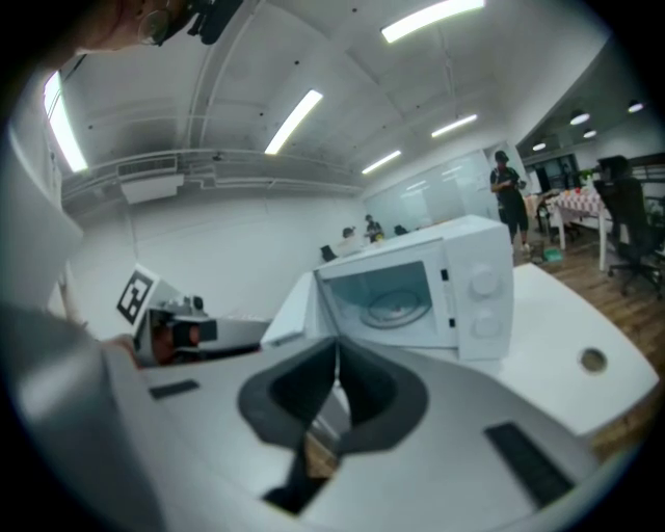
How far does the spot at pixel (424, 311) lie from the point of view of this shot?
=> Somewhere near 39.3 centimeters.
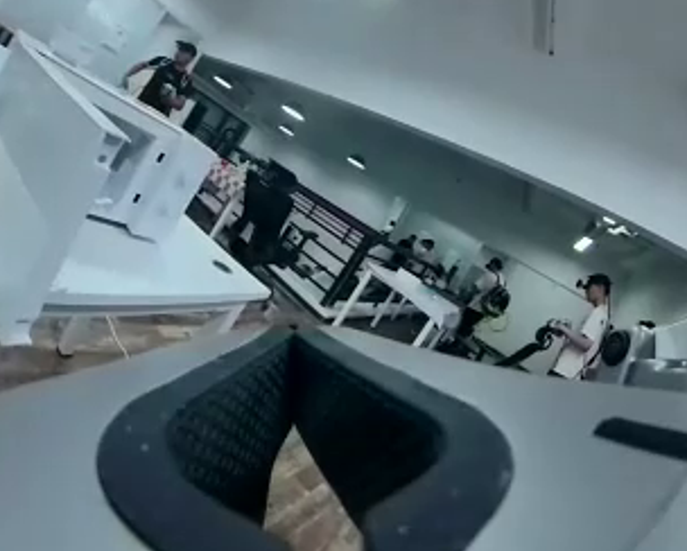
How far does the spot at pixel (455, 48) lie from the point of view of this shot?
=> Somewhere near 303.9 centimeters.
